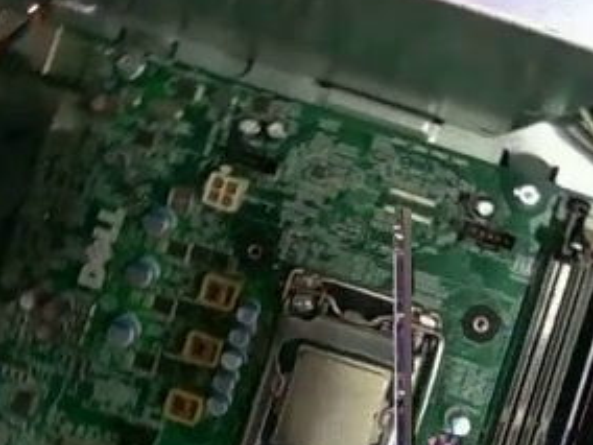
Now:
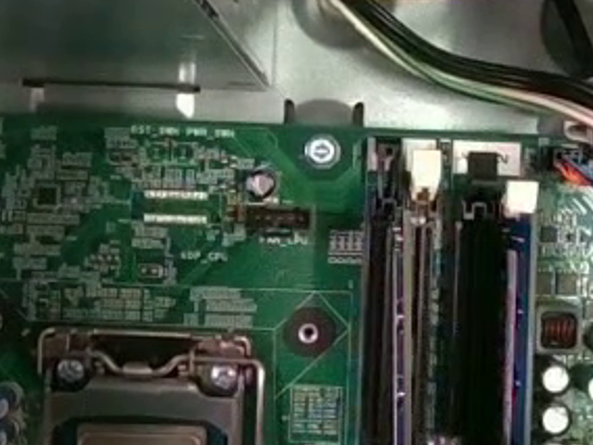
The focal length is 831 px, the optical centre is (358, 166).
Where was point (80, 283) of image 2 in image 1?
[324, 241]
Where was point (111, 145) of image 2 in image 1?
[375, 147]
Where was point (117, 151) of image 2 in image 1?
[379, 153]
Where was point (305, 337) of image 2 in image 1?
[478, 326]
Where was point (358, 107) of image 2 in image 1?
[554, 168]
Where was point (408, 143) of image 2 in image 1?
out of view
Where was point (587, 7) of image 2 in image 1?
out of view
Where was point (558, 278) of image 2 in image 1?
out of view
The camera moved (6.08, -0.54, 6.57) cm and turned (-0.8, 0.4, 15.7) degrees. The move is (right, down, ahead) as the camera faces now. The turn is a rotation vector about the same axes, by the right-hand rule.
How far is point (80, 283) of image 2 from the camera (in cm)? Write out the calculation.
Match in image 1: (324, 241)
Lens distortion: small
Corrected for the turn = (324, 241) rotated by (0.8, -0.4, -15.7) degrees = (338, 237)
Shift in x = 338 - 80 = 258 px
Pixels from centre = 338 - 358 = -20 px
Depth = (focal length * move right - pixels from centre * move ahead) / shift = (831 * 6.08 - (-20) * 6.57) / 258 = (5052.48 - (-131.4)) / 258 = 5183.88 / 258 = 20.1 cm
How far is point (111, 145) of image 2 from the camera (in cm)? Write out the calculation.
Match in image 1: (375, 147)
Lens distortion: small
Corrected for the turn = (375, 147) rotated by (0.8, -0.4, -15.7) degrees = (362, 132)
Shift in x = 362 - 111 = 251 px
Pixels from centre = 362 - 358 = 4 px
Depth = (focal length * move right - pixels from centre * move ahead) / shift = (831 * 6.08 - 4 * 6.57) / 251 = (5052.48 - 26.28) / 251 = 5026.2 / 251 = 20.0 cm
